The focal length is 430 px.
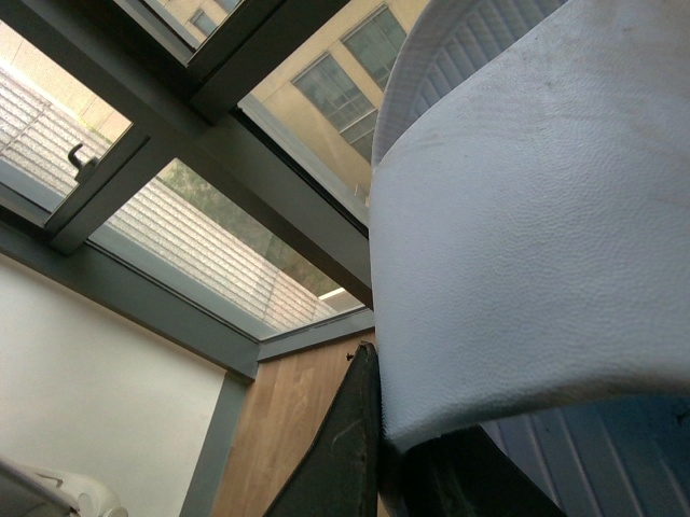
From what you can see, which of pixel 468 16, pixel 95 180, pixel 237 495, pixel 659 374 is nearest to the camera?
pixel 659 374

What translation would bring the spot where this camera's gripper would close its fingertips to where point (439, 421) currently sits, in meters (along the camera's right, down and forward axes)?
(0.006, 0.004, -0.034)

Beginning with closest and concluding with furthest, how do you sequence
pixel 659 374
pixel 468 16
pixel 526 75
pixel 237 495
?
pixel 659 374 < pixel 526 75 < pixel 468 16 < pixel 237 495

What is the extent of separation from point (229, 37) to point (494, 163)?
2.099 ft

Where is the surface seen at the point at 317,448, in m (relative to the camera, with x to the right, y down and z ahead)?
(-0.004, 0.028, 0.066)

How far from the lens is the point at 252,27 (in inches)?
23.12

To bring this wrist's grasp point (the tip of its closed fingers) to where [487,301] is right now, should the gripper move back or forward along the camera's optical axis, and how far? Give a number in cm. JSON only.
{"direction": "back", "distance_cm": 3.6}

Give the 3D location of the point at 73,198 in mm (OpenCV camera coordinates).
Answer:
(-567, -137, 894)

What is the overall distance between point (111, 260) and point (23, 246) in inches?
7.91

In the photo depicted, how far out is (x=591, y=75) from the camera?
75mm

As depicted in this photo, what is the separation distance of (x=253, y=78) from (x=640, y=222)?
26.19 inches

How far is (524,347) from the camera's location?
0.198 feet

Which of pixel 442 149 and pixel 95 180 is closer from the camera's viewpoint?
pixel 442 149

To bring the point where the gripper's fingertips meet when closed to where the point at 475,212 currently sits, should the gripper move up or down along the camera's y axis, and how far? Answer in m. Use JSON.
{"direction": "up", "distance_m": 0.030}

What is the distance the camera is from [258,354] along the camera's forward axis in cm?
143.7

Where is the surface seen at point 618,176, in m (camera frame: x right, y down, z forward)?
(0.041, -0.013, 0.064)

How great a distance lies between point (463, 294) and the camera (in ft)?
0.23

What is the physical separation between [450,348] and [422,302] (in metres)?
0.01

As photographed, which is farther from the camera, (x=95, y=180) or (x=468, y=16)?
(x=95, y=180)

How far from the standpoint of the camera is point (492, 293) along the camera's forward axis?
0.215 ft

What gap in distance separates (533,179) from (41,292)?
4.024ft

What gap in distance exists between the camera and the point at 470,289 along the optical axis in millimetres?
68

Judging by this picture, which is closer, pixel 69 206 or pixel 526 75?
pixel 526 75

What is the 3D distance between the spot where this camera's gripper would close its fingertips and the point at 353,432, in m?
0.04

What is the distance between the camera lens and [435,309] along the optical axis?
0.07 metres

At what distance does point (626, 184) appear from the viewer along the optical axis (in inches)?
2.50

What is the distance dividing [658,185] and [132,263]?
1.31 meters
